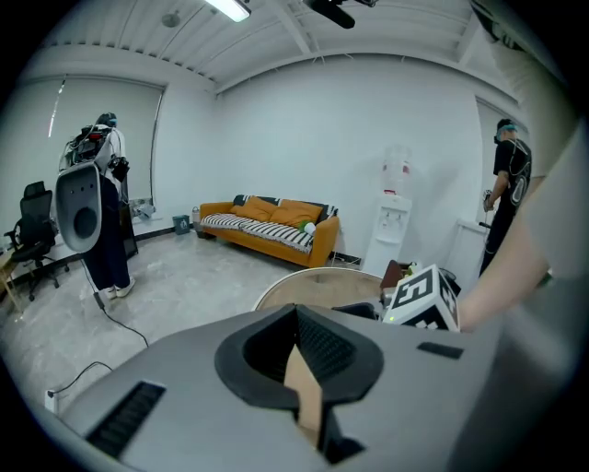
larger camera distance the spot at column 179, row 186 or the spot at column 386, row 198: The spot at column 179, row 186
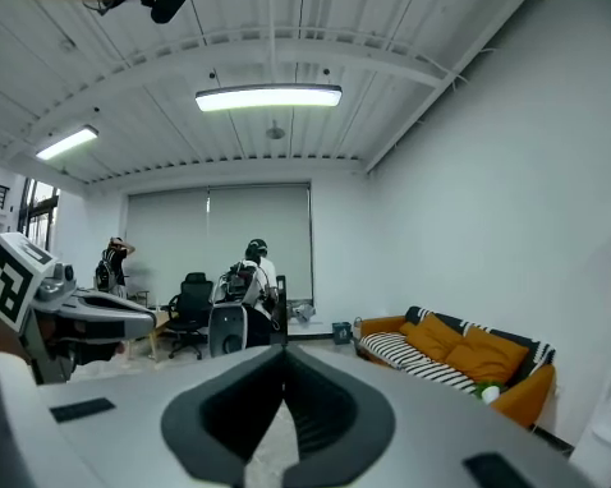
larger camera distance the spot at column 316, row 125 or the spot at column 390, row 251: The spot at column 390, row 251
